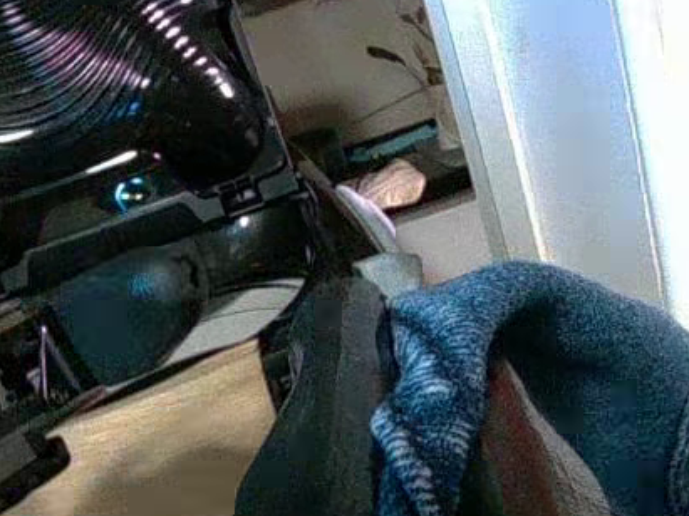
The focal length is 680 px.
[request] If I'm looking through this camera, how far away is the spot at 676,339? Measure in centimetres. Roughly is fine. Number only.
[reply] 10
[request] How far apart, point to point, are the spot at 441,479 and the spot at 134,2? Measure in centimetres. Roughly is fine. Number only.
[reply] 78
[request] Give me the depth of the spot at 114,464. Measure in centimetres. Roughly is fine. Number only.
[reply] 49
[request] Estimate the distance between the camera and the spot at 441,479. Measure in centimetres. Roughly is fine. Number only.
[reply] 6
[request] Along the viewing direction, how far away is the spot at 562,397? Measure in centimetres. Roughly is fine. Number only.
[reply] 10
